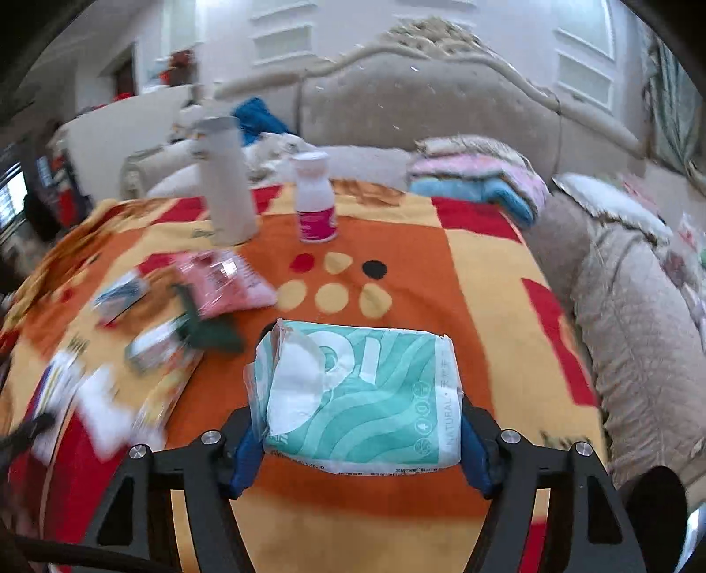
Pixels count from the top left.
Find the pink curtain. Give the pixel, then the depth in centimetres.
I don't see a pink curtain.
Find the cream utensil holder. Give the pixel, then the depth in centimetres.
This image doesn't seem to have a cream utensil holder in it.
How much greater is the camera distance to the pink label at (317, 225) than to the surface at (288, 301)? Use centimetres. A rough figure will do.
Around 6 centimetres
What's the depth of the teal tissue pack in this frame? Use centimetres. A rough figure will do.
Around 9 centimetres
